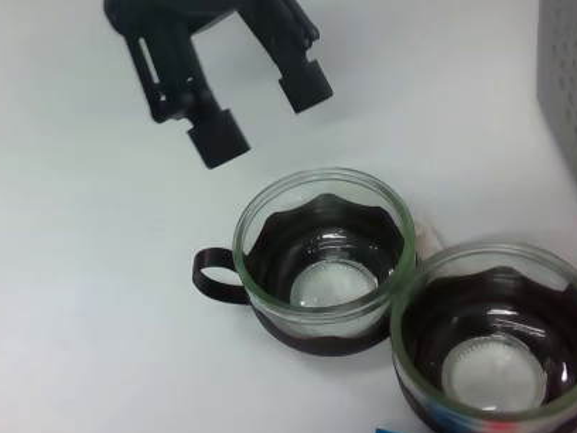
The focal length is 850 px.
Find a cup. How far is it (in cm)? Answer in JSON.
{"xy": [321, 255], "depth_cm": 40.2}
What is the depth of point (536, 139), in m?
0.414
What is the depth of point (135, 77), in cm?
51.8
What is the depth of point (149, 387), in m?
0.389
